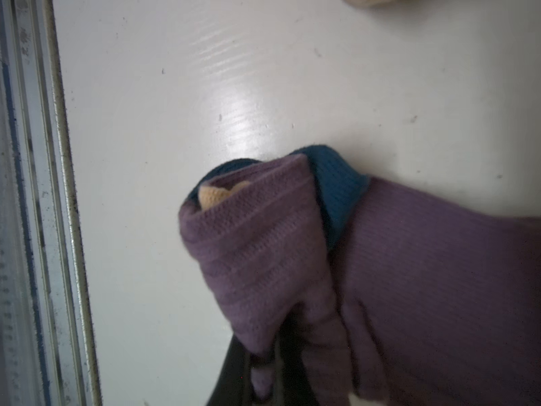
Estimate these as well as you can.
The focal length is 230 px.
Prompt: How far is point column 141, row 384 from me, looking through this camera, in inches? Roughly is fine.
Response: Point column 141, row 384 has a depth from the camera of 6 in.

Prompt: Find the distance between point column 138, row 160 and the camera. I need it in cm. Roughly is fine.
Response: From the lens, point column 138, row 160 is about 14 cm away.

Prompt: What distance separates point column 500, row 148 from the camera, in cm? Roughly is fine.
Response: The camera is separated from point column 500, row 148 by 8 cm.

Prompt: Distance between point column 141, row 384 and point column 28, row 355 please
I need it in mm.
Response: The real-world distance between point column 141, row 384 and point column 28, row 355 is approximately 136 mm.

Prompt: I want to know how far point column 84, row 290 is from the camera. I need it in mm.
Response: Looking through the camera, point column 84, row 290 is about 172 mm away.

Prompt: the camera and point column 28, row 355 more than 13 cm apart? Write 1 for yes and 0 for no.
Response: 1

